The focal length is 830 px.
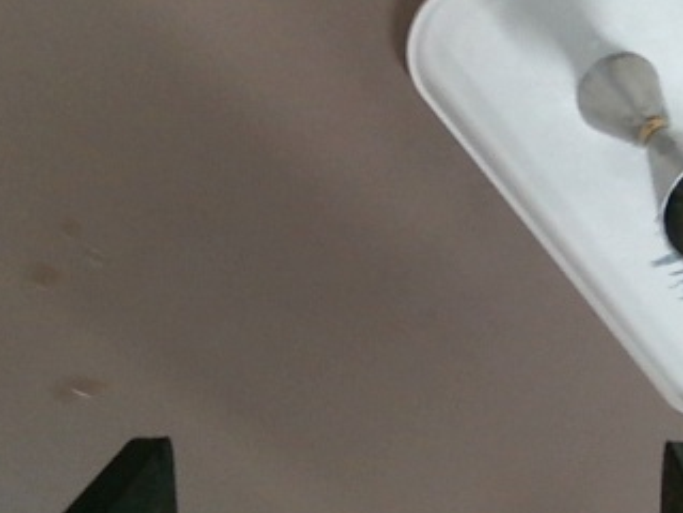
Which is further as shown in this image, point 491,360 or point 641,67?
point 491,360

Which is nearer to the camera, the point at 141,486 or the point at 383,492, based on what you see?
the point at 141,486

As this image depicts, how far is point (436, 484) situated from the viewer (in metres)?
0.50

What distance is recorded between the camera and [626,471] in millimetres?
507

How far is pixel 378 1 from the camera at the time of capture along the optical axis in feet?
1.15

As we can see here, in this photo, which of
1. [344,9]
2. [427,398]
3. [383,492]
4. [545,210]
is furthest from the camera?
[383,492]

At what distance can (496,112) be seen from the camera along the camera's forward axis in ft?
1.24

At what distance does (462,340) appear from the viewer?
44.8cm

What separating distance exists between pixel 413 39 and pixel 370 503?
286mm

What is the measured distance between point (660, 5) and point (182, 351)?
29.1cm

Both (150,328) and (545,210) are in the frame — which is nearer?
(545,210)

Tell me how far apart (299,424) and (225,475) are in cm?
5.4

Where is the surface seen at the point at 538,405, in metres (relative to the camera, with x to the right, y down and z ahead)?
(0.114, 0.085, 0.475)

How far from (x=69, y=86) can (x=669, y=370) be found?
34.7 centimetres

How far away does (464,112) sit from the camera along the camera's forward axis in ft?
1.23

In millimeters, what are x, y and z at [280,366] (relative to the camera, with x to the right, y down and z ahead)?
(-30, 57, 452)

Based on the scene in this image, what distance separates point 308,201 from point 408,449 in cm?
17.1

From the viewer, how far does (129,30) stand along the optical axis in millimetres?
356

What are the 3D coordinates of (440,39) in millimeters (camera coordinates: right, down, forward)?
(44, -96, 358)

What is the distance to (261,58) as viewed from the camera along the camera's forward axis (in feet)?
1.19

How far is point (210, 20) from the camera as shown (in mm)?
354

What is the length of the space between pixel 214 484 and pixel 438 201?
21.3 cm

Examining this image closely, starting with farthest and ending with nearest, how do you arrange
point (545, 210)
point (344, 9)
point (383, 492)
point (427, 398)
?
point (383, 492) → point (427, 398) → point (545, 210) → point (344, 9)
